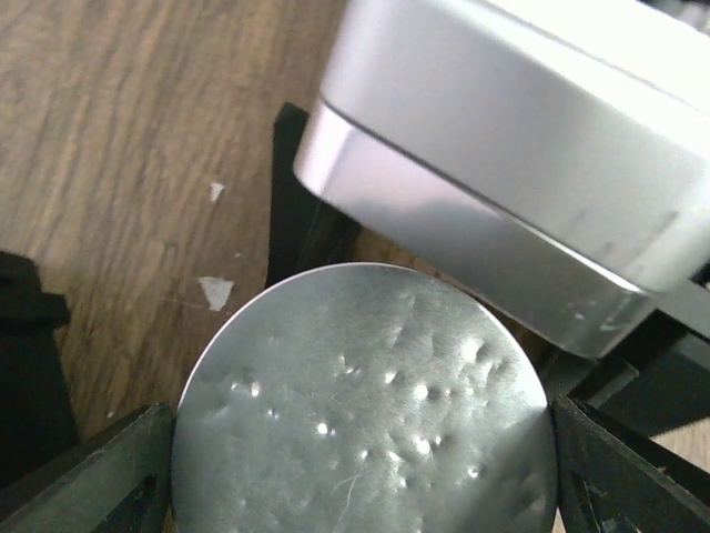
Depth reading at the point at column 274, row 295? No need to be exact.
=> 10 centimeters
Depth reading at the point at column 237, row 82? No need to be exact.
=> 18 centimeters
Depth reading at the point at column 526, row 305? No need to be exact.
=> 4 centimeters
Depth reading at the point at column 95, row 181? No need to be exact.
=> 18 centimeters
Depth reading at the point at column 364, row 314? No need to be exact.
=> 10 centimeters
